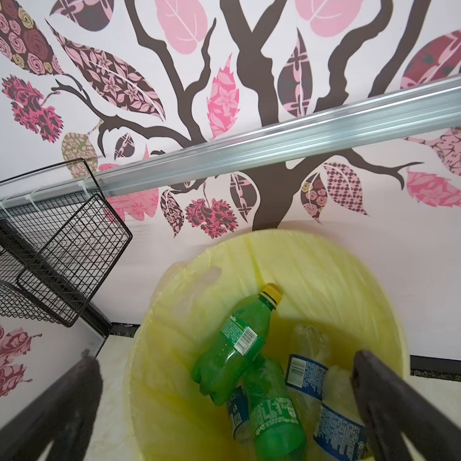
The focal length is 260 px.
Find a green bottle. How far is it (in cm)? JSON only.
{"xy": [273, 415], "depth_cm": 30.8}
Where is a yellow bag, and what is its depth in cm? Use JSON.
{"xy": [334, 296], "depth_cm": 34.1}
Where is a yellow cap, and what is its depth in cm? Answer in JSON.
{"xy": [271, 293], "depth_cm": 38.8}
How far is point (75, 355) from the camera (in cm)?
69.7
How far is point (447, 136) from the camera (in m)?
0.256
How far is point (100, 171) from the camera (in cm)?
38.0
